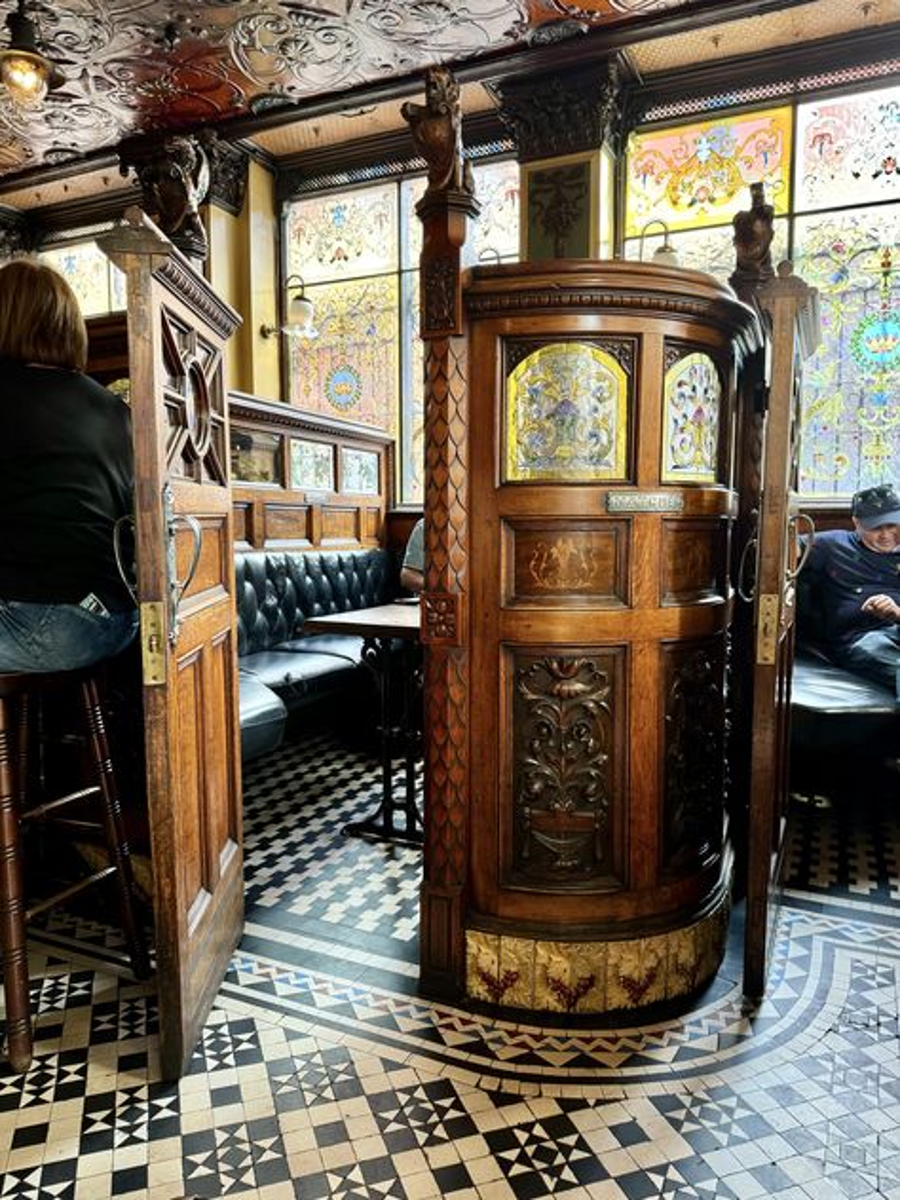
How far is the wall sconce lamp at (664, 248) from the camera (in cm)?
422.7
